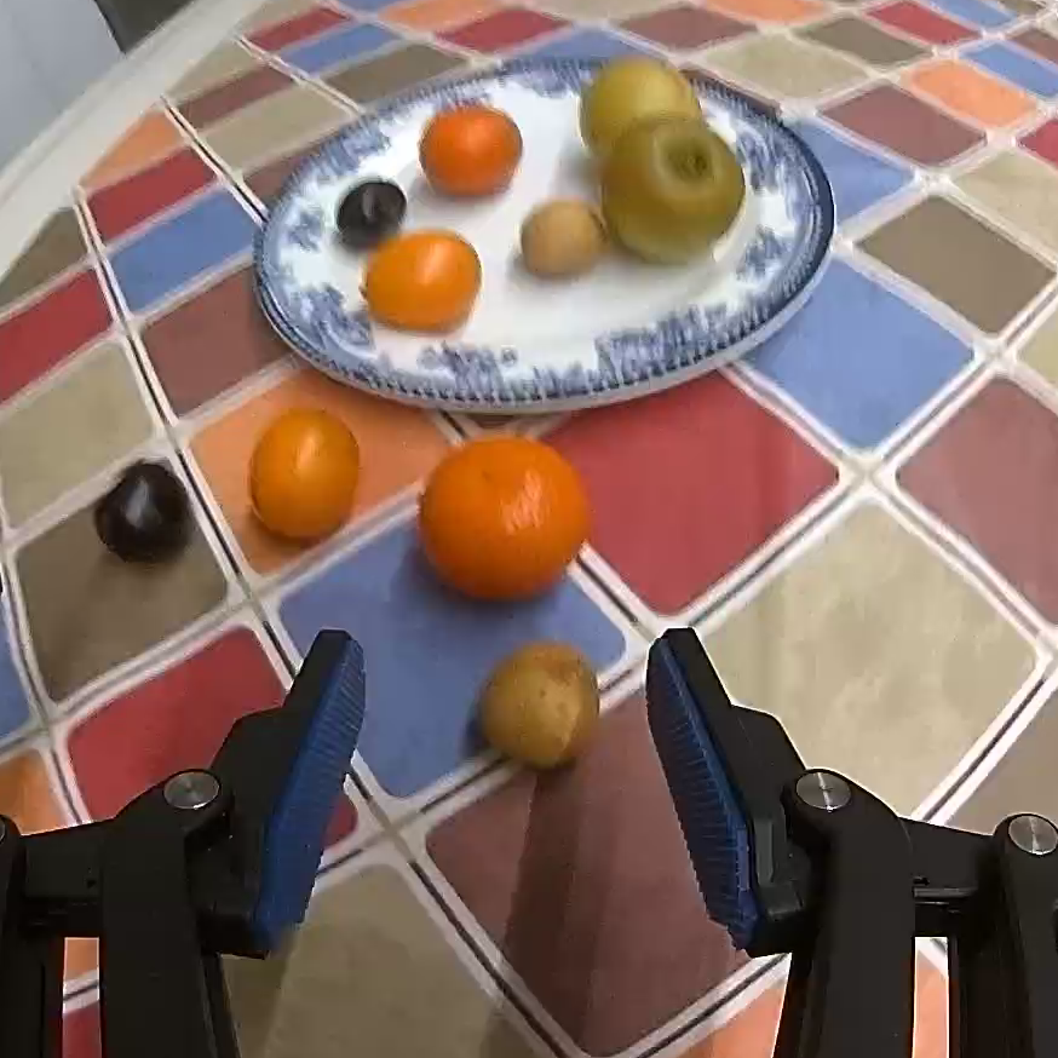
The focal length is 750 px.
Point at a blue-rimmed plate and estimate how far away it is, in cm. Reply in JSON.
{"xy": [556, 366], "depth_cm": 21.1}
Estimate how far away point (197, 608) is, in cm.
19.2
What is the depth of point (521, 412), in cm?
20.3
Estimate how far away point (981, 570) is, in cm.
16.5
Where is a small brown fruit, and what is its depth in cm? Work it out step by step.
Location: (539, 703)
Edge pixels: (486, 682), (595, 726)
Span in the image = √((595 - 486)² + (726 - 682)²) = 118 px
Real span ≈ 2.4 cm
Distance = focal length × real span / span in the image = 750 × 2.4 / 118 = 15.3 cm
